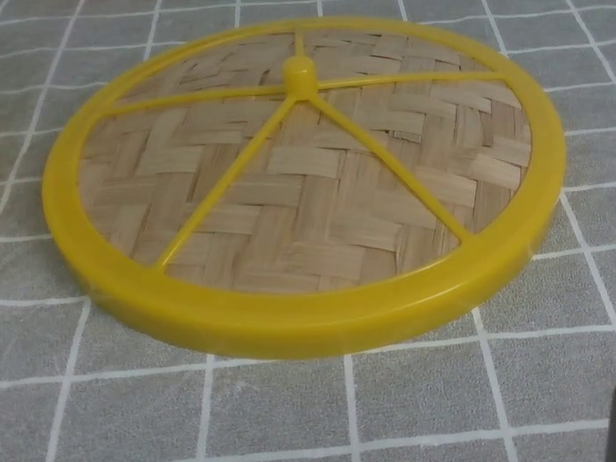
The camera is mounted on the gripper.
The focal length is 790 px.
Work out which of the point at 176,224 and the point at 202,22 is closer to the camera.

Between the point at 176,224 and the point at 202,22, the lens is nearest to the point at 176,224.

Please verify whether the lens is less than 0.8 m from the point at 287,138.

yes

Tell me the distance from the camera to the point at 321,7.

The camera sees the point at 321,7 at a depth of 0.492 m.

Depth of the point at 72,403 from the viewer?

The point at 72,403 appears at a camera distance of 0.277 m.

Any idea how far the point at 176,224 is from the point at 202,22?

A string stretched from the point at 176,224 to the point at 202,22 would measure 0.220 m.

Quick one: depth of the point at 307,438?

In this image, the depth of the point at 307,438 is roughly 0.257 m.

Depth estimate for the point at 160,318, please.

From the lens, the point at 160,318 is about 0.286 m away.

